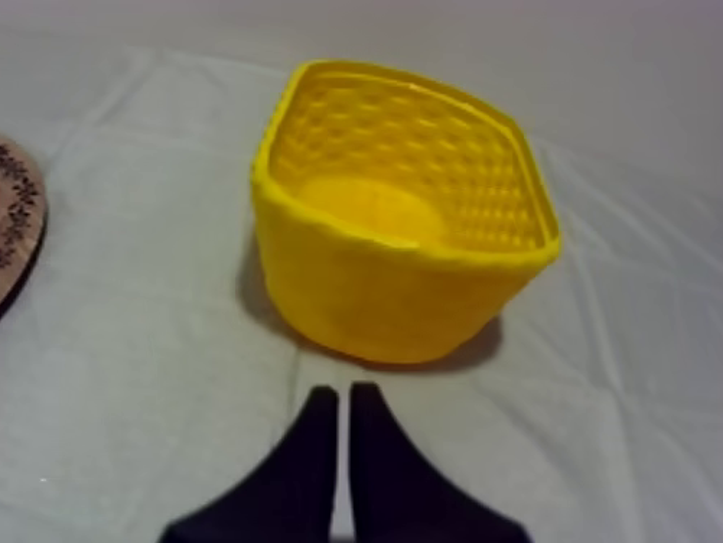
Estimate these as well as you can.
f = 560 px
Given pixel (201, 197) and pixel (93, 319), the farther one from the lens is pixel (201, 197).
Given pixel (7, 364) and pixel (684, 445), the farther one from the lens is pixel (684, 445).
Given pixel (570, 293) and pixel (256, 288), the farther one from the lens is pixel (570, 293).
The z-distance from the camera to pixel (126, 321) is 324 mm.
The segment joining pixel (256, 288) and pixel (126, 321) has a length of 90 mm.
